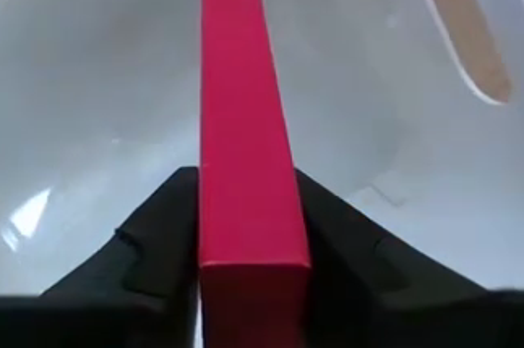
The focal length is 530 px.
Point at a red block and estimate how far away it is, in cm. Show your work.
Pixel: (242, 131)
Edges: (200, 165), (292, 165)
Apparent size = 292 - 200 = 92 px
True size ≈ 1.6 cm
Depth = focal length · true size / apparent size = 530 · 1.6 / 92 = 9.2 cm
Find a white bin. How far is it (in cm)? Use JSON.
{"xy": [77, 84], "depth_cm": 18.3}
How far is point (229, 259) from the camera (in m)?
0.07
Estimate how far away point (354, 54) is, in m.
0.19
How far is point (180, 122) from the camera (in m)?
0.19
